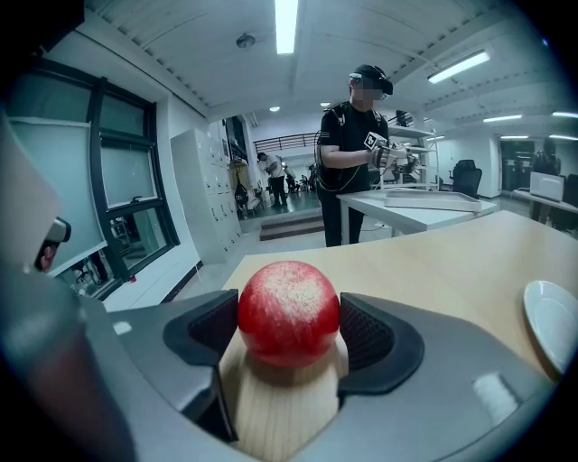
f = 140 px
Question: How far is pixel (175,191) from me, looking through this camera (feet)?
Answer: around 4.9 ft

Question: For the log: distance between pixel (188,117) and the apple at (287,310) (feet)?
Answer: around 9.9 ft

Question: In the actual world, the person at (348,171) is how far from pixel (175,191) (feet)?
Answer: around 6.7 ft

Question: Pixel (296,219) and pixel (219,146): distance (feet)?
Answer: around 6.4 ft

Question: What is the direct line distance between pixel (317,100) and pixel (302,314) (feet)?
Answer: around 11.4 ft

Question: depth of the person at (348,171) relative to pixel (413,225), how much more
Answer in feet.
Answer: around 1.9 ft

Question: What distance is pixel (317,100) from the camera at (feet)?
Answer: around 7.3 ft

